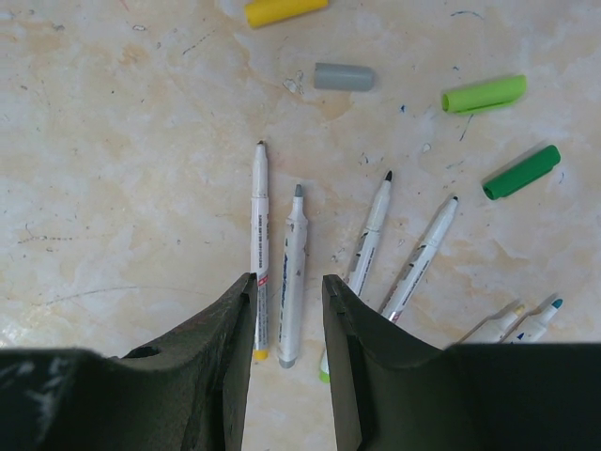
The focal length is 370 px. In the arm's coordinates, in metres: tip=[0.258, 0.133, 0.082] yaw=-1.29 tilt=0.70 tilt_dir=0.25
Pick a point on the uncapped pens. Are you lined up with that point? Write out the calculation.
Uncapped pens: pixel (293, 255)
Spot straight below the gripper: (289, 245)
Gap right in the image ≈ 0.002 m
Gap up in the image ≈ -0.006 m
Image right, in the arm's axes = (cos(yaw), sin(yaw)) = (cos(-1.29), sin(-1.29)) = (0.277, -0.961)
Image up, in the arm's axes = (-sin(yaw), cos(yaw)) = (0.961, 0.277)
Move = gap right × image right + gap up × image up = 0.002 × (0.277, -0.961) + (-0.006) × (0.961, 0.277) = (-0.005, -0.004) m
Goal = tip + move = (0.258, 0.133) + (-0.005, -0.004) = (0.253, 0.129) m
Length of the move = √((-0.005)² + (-0.004)²) = 0.006 m
Lined up (within 0.02 m)? 0.006 < 0.02, so yes
